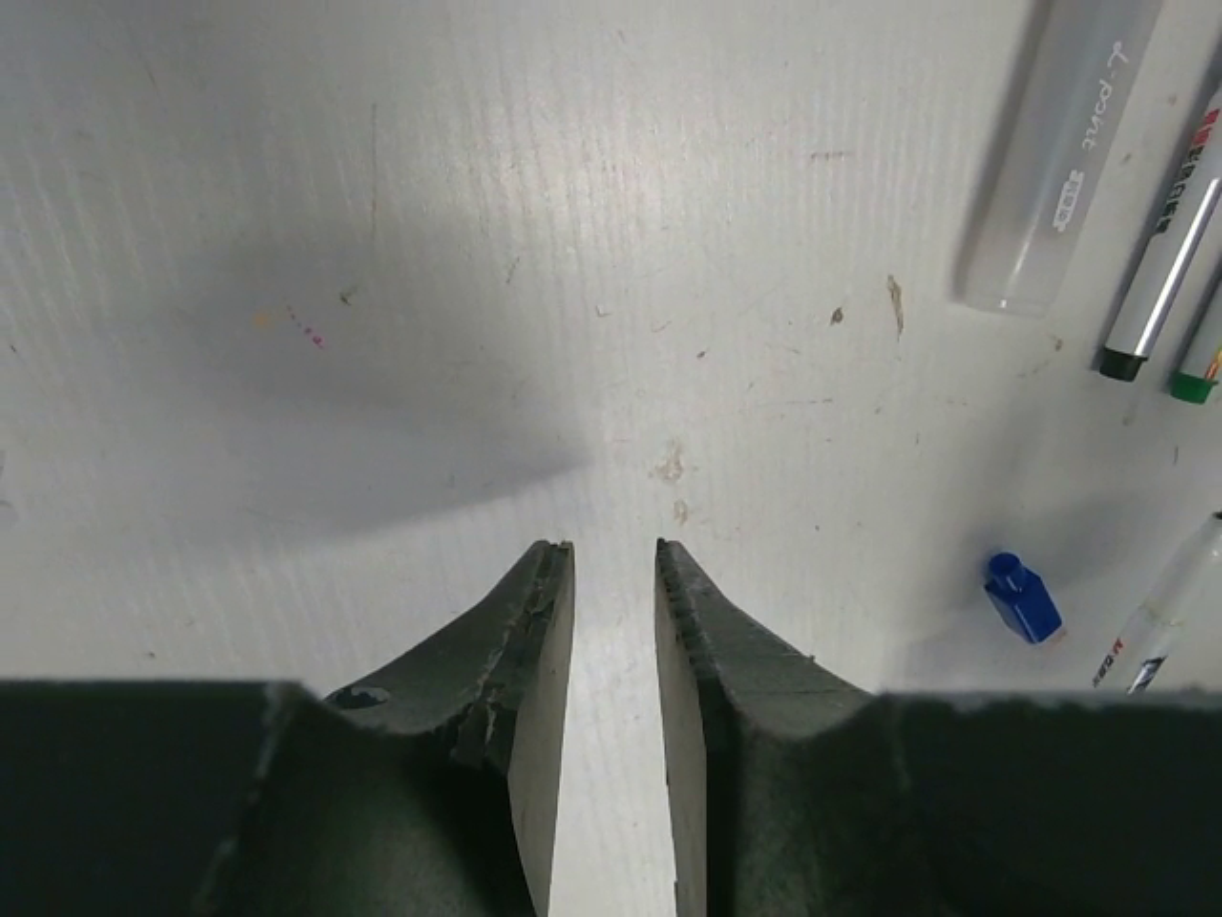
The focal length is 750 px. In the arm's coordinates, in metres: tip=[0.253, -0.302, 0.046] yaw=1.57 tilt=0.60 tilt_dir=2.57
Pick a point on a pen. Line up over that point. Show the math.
Pen: at (1190, 205)
Where the gripper would land: (570, 499)
Gap right in the image ≈ 0.160 m
Gap up in the image ≈ 0.063 m
Image right, in the arm's axes = (cos(yaw), sin(yaw)) = (cos(1.57), sin(1.57)) = (0.001, 1.000)
Image up, in the arm's axes = (-sin(yaw), cos(yaw)) = (-1.000, 0.001)
Move = gap right × image right + gap up × image up = 0.160 × (0.001, 1.000) + 0.063 × (-1.000, 0.001) = (-0.063, 0.160) m
Goal = tip + move = (0.253, -0.302) + (-0.063, 0.160) = (0.190, -0.142) m
Length of the move = √((-0.063)² + 0.160²) = 0.172 m
Already lined up (within 0.02 m)? 0.172 ≥ 0.02, so no
